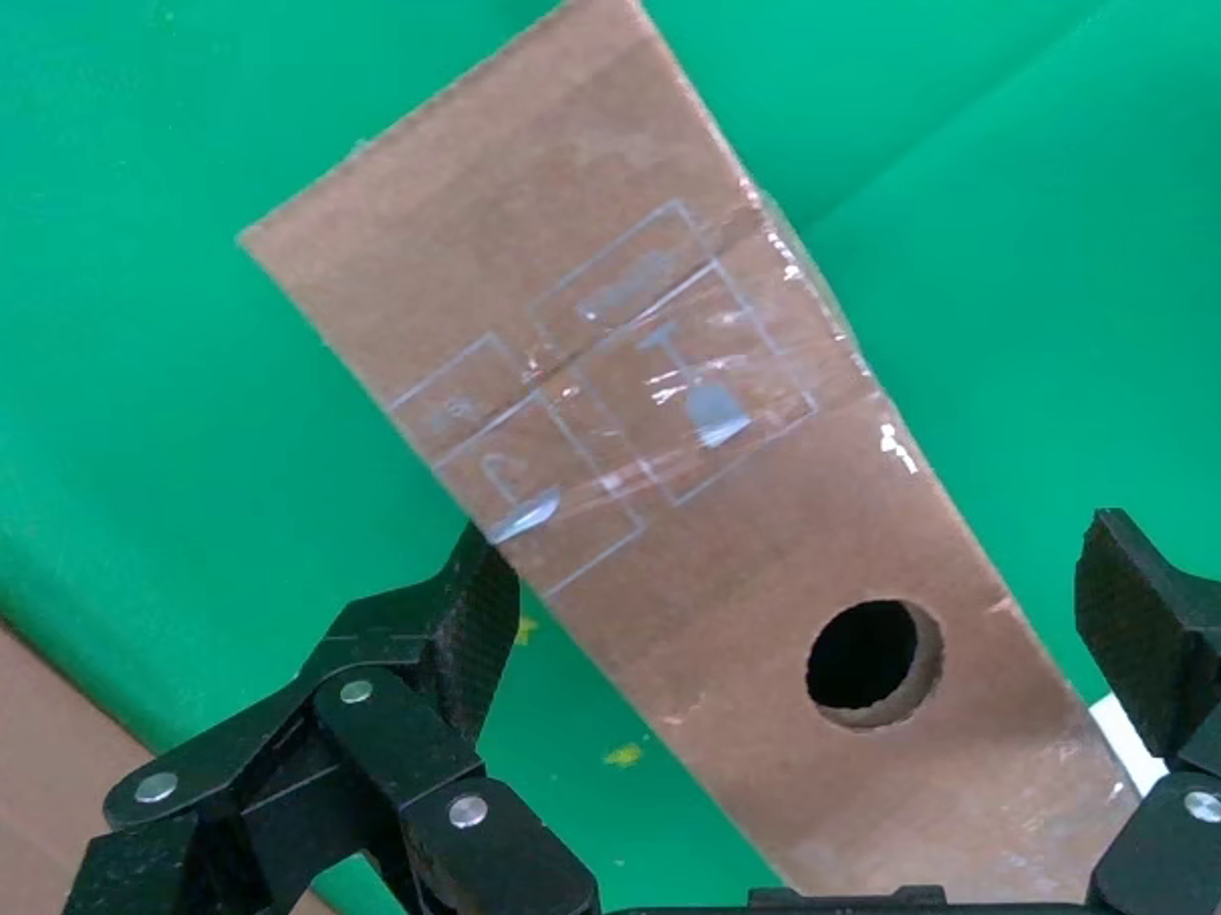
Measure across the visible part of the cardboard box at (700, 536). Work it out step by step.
Real size ≈ 5.9 cm
Edges: (569, 630), (889, 403)
Size in pixels = √((889 - 569)² + (630 - 403)²) = 392 px
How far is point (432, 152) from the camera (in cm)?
10.9
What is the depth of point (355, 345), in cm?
11.5
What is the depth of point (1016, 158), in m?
0.209
